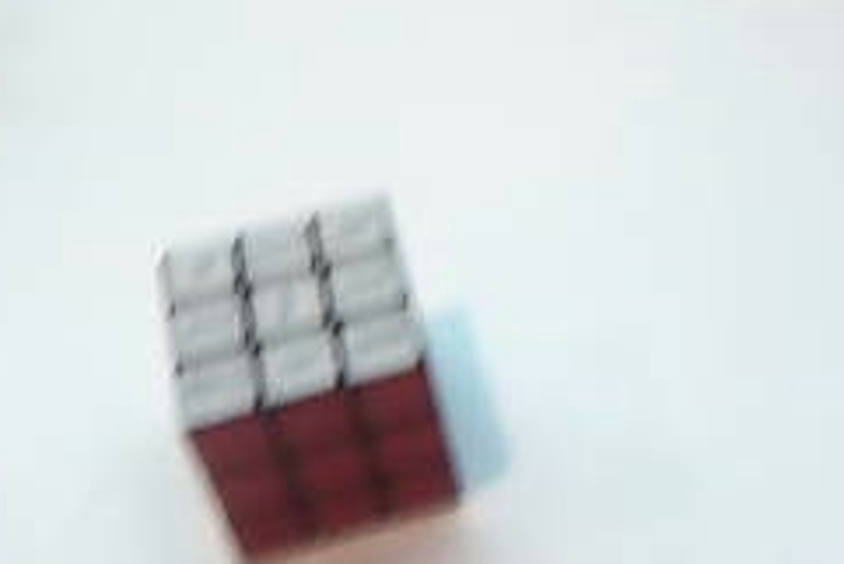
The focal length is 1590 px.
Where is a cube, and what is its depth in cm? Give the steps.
Pixel: (295, 334)
Opposite edges: (261, 224), (345, 532)
Size in pixels = √((345 − 261)² + (532 − 224)²) = 319 px
True size ≈ 7.7 cm
Distance = focal length × true size ÷ size in pixels = 1590 × 7.7 ÷ 319 = 38.4 cm
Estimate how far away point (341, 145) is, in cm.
49.8
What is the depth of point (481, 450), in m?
0.41
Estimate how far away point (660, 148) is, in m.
0.48
